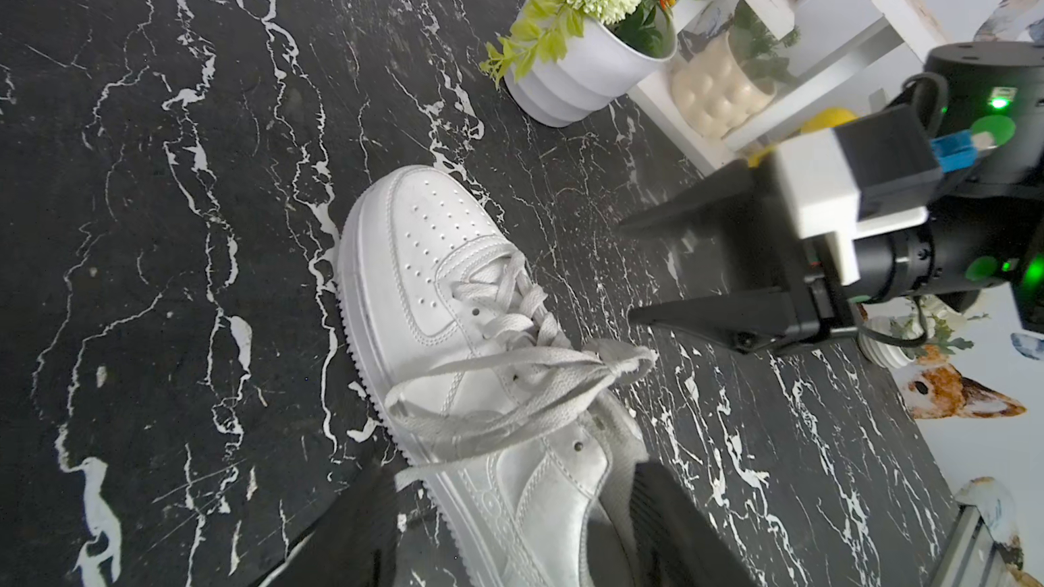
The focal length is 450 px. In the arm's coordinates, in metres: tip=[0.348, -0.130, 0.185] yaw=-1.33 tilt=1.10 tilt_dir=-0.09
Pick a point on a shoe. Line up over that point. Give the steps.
Shoe: pixel (521, 444)
Where the gripper would land: (325, 506)
Gap right in the picture ≈ 0.061 m
Gap up in the picture ≈ 0.021 m
Picture right, in the arm's axes = (cos(yaw), sin(yaw)) = (cos(-1.33), sin(-1.33)) = (0.238, -0.971)
Picture up, in the arm's axes = (-sin(yaw), cos(yaw)) = (0.971, 0.238)
Move = gap right · picture right + gap up · picture up = 0.061 · (0.238, -0.971) + 0.021 · (0.971, 0.238) = (0.035, -0.054) m
Goal = tip + move = (0.348, -0.130) + (0.035, -0.054) = (0.383, -0.184) m
Length of the move = √(0.035² + (-0.054)²) = 0.064 m
Already lined up (within 0.02 m)? 0.064 ≥ 0.02, so no
